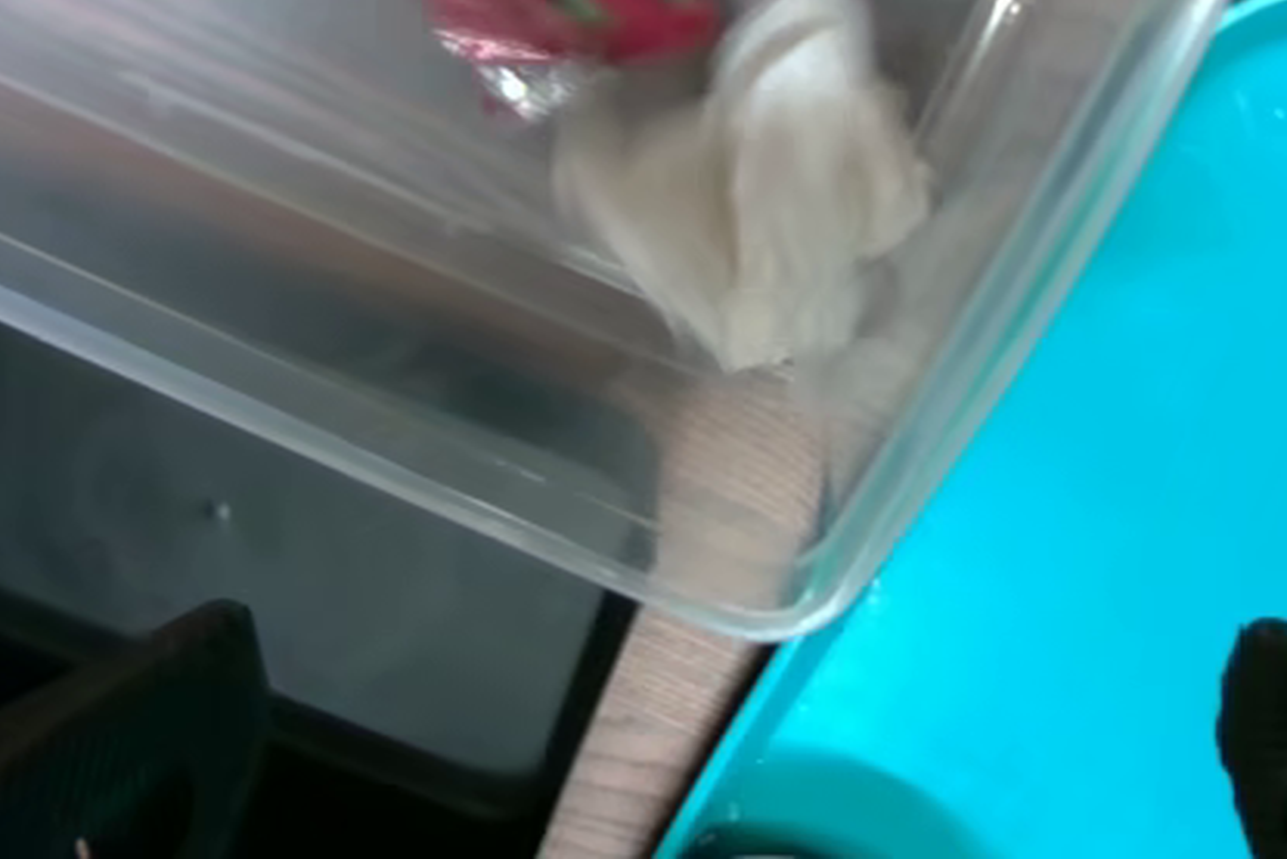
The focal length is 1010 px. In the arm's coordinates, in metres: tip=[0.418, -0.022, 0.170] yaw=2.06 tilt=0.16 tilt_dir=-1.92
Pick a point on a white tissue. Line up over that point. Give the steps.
White tissue: pixel (739, 196)
Going straight down, the gripper lands at: (811, 243)
Offset right in the image ≈ -0.017 m
Offset up in the image ≈ 0.011 m
Image right, in the arm's axes = (cos(yaw), sin(yaw)) = (cos(2.06), sin(2.06)) = (-0.470, 0.883)
Image up, in the arm's axes = (-sin(yaw), cos(yaw)) = (-0.883, -0.470)
Move = offset right · image right + offset up · image up = -0.017 · (-0.470, 0.883) + 0.011 · (-0.883, -0.470) = (-0.002, -0.020) m
Goal = tip + move = (0.418, -0.022) + (-0.002, -0.020) = (0.416, -0.042) m
Length of the move = √((-0.002)² + (-0.020)²) = 0.02010 m
Lined up before the move (within 0.02 m)? 0.02010 ≥ 0.02, so no
